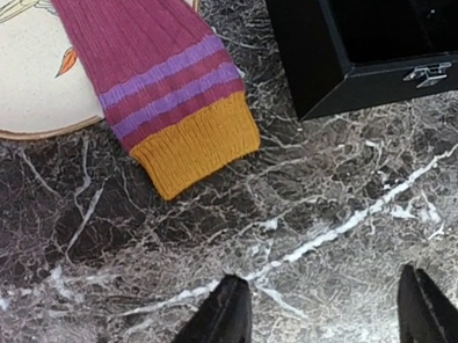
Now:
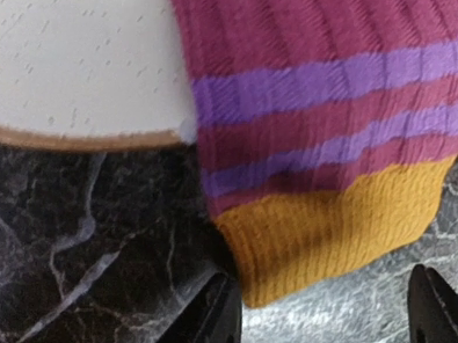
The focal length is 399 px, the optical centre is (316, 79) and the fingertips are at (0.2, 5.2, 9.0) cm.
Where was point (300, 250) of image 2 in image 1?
[175, 161]
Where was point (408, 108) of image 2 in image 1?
[194, 78]
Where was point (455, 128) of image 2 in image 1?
[224, 78]
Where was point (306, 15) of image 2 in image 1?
[133, 61]
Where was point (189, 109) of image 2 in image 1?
[101, 108]
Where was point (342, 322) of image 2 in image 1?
[234, 207]
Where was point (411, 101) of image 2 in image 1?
[192, 75]
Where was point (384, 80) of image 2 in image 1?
[169, 71]
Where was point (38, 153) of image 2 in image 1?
[60, 156]
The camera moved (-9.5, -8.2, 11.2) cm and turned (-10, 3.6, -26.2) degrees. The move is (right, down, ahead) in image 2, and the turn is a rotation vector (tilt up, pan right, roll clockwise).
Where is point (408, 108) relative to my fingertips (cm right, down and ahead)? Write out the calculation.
Same point in image 1: (194, 78)
Lens distortion: small
With the camera's turn undone = (194, 78) rotated by (10, -3.6, 26.2) degrees = (193, -54)
Shift in x = 193 - 408 = -215 px
Pixels from centre = 193 - 316 = -123 px
Depth = (focal length · move right - pixels from centre · move ahead) / shift = (399 · (-9.5) - (-123) · 11.2) / (-215) = (-3790.5 - (-1377.6)) / (-215) = -2412.9 / (-215) = 11.2 cm
Right of the camera = (x - centre x) · depth / focal length = (408 - 316) · 11.2 / 399 = 2.6 cm
Down from the camera = (y - centre y) · depth / focal length = (108 - 79) · 11.2 / 399 = 0.8 cm
From the fingertips = (right, down, depth) - fingertips = (2.6, 0.8, 11.2) - (0.2, 5.2, 9.0) = (2.4, -4.4, 2.2) cm
Between the fingers? no
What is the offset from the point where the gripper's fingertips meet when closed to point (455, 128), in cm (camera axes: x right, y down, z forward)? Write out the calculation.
Same point in image 1: (224, 78)
Lens distortion: small
With the camera's turn undone = (224, 78) rotated by (10, -3.6, 26.2) degrees = (222, -39)
Shift in x = 222 - 455 = -233 px
Pixels from centre = 222 - 316 = -94 px
Depth = (focal length · move right - pixels from centre · move ahead) / shift = (399 · (-9.5) - (-94) · 11.2) / (-233) = (-3790.5 - (-1052.8)) / (-233) = -2737.7 / (-233) = 11.7 cm
Right of the camera ≈ 4.3 cm
Down from the camera ≈ 1.5 cm
From the fingertips = (right, down, depth) - fingertips = (4.3, 1.5, 11.7) - (0.2, 5.2, 9.0) = (4.1, -3.7, 2.7) cm
Between the fingers? no
